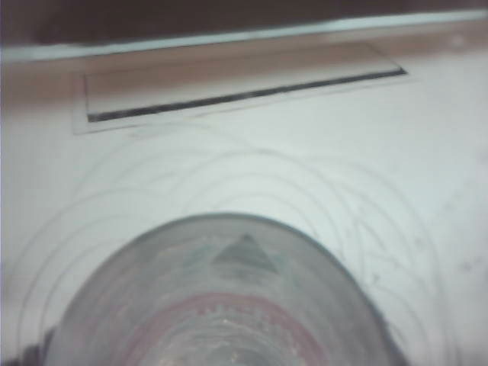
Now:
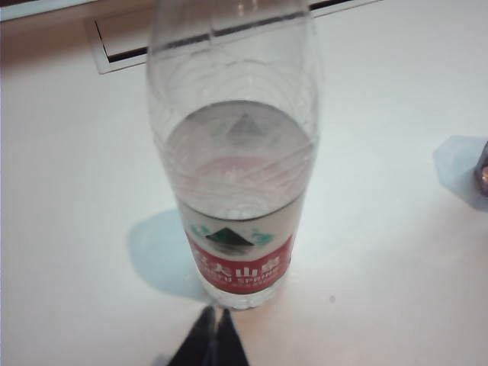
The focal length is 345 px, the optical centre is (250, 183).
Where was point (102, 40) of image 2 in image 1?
[87, 97]
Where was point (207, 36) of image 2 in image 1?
[208, 103]
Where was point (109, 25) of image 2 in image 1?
[98, 82]
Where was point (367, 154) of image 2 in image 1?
[401, 267]
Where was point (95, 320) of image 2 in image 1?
out of view
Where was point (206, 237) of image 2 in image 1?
out of view
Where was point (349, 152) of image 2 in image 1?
[378, 262]
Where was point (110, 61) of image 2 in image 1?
[91, 121]
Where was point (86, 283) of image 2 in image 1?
out of view
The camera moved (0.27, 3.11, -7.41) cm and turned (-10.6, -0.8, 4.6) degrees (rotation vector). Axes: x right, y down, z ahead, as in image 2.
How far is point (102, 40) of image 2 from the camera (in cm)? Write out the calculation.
In image 1: (87, 97)
Lens distortion: small
Without the rotation = (87, 97) rotated by (10.6, 0.8, -4.6) degrees = (73, 40)
Shift in x = 73 − 102 = -29 px
Pixels from centre = 73 − 250 = -177 px
Depth = (focal length × move right − pixels from centre × move ahead) ÷ shift = (345 × 0.27 − (-177) × (-7.41)) ÷ (-29) = (93.15 − 1311.57) ÷ (-29) = -1218.42 ÷ (-29) = 42.0 cm
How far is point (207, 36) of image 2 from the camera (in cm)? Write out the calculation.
In image 1: (208, 103)
Lens distortion: small
Without the rotation = (208, 103) rotated by (10.6, 0.8, -4.6) degrees = (201, 36)
Shift in x = 201 − 207 = -6 px, too small to triangulate
Estimated depth ≈ 42.0 cm
